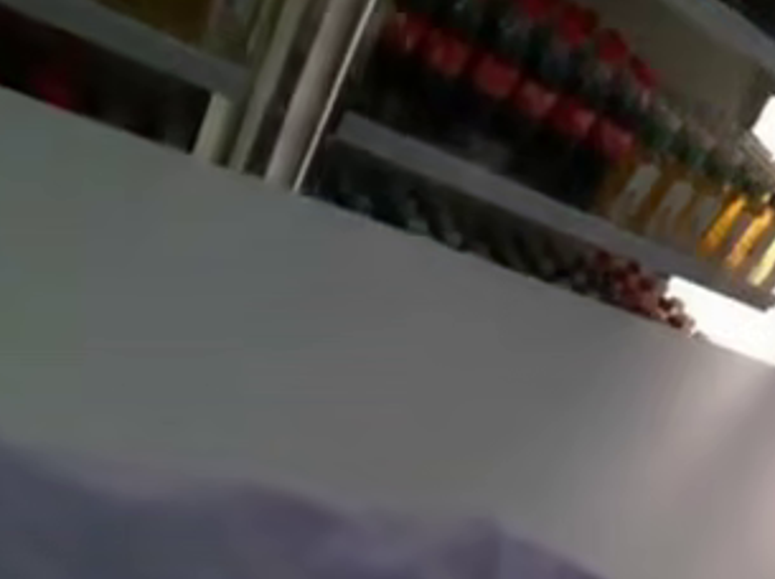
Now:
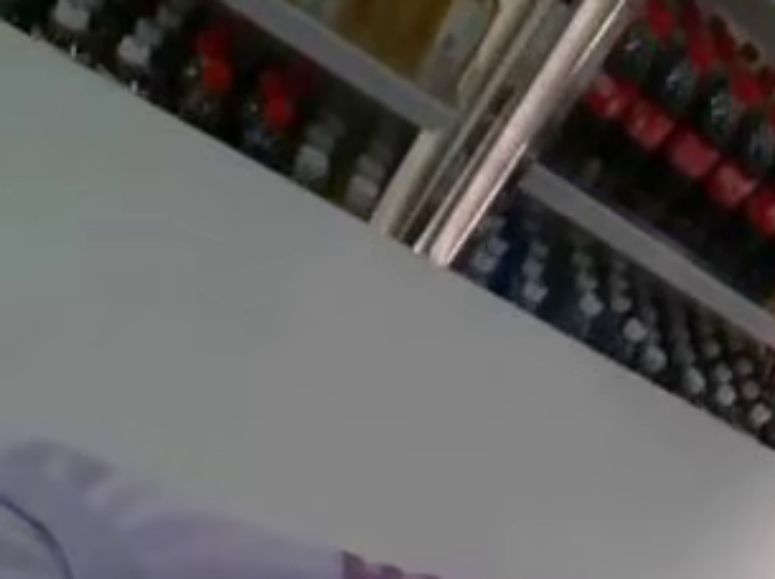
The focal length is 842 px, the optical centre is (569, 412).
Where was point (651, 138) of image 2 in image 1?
[452, 66]
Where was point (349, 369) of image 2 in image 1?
[278, 301]
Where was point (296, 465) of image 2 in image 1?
[270, 386]
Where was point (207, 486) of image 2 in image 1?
[204, 413]
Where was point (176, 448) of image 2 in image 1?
[163, 386]
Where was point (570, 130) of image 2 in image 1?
[371, 70]
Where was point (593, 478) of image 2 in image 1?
[514, 362]
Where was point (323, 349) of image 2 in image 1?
[248, 287]
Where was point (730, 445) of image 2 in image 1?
[611, 321]
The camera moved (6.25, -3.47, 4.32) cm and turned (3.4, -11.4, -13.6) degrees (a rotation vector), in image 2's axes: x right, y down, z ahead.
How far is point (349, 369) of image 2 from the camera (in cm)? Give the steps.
Match in image 1: (278, 301)
Lens distortion: small
Corrected for the turn = (278, 301) rotated by (-3.4, 11.4, 13.6) degrees = (482, 312)
Shift in x = 482 - 349 = 133 px
Pixels from centre = 482 - 569 = -87 px
Depth = (focal length * move right - pixels from centre * move ahead) / shift = (842 * 6.25 - (-87) * 4.32) / 133 = (5262.5 - (-375.84)) / 133 = 5638.34 / 133 = 42.4 cm
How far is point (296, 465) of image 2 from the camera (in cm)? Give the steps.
Match in image 1: (270, 386)
Lens distortion: small
Corrected for the turn = (270, 386) rotated by (-3.4, 11.4, 13.6) degrees = (455, 389)
Shift in x = 455 - 296 = 159 px
Pixels from centre = 455 - 569 = -114 px
Depth = (focal length * move right - pixels from centre * move ahead) / shift = (842 * 6.25 - (-114) * 4.32) / 159 = (5262.5 - (-492.48)) / 159 = 5754.98 / 159 = 36.2 cm
